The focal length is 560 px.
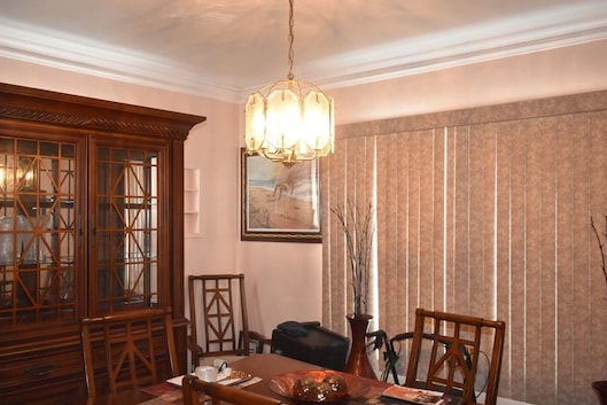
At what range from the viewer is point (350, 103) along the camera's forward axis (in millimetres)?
4138

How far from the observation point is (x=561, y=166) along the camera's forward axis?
314 cm

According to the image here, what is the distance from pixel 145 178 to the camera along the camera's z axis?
3589mm

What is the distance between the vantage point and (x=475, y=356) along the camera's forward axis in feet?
7.94

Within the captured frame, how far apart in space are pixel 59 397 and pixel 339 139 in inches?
96.5

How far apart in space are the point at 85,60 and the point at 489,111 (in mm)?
2604

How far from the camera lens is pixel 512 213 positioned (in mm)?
3303

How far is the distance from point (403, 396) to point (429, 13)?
207 cm

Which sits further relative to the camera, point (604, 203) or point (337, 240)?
point (337, 240)

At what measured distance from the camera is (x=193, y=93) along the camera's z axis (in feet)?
14.7

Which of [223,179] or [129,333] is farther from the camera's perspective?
[223,179]

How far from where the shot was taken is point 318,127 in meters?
2.40

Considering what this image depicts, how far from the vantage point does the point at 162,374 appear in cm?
354

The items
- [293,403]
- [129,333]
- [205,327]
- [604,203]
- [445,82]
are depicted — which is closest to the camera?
[293,403]

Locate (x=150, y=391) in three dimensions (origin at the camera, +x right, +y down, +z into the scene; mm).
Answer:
(-624, 774, 2281)

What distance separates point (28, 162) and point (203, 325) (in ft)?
6.58

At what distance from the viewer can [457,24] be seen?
3336 millimetres

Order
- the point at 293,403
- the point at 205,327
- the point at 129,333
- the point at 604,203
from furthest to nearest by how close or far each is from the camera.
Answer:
the point at 205,327, the point at 604,203, the point at 129,333, the point at 293,403

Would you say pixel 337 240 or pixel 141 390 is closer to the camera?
pixel 141 390

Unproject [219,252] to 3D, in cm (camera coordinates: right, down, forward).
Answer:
(-70, 42, 469)

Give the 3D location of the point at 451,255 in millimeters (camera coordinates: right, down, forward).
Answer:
(921, 329, 3532)

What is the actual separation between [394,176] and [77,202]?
200cm

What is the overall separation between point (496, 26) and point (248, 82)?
6.59 ft
